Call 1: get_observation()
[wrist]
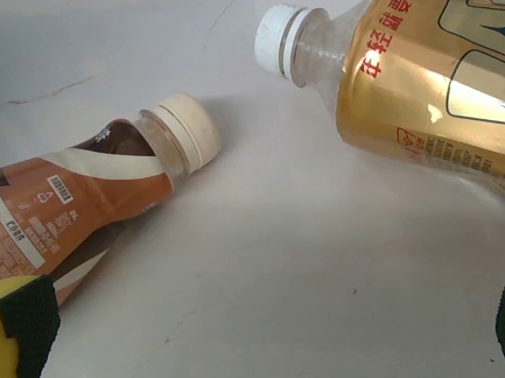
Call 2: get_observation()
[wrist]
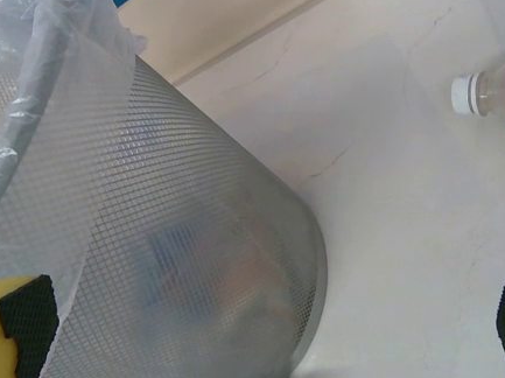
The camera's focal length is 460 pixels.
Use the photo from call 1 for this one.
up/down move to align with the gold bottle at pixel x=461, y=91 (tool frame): Up: 2.5 cm.
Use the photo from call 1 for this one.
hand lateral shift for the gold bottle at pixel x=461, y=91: Right: 5.3 cm.
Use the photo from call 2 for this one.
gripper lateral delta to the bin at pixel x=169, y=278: Left: 5.7 cm.
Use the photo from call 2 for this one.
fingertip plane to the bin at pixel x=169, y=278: 11.6 cm.
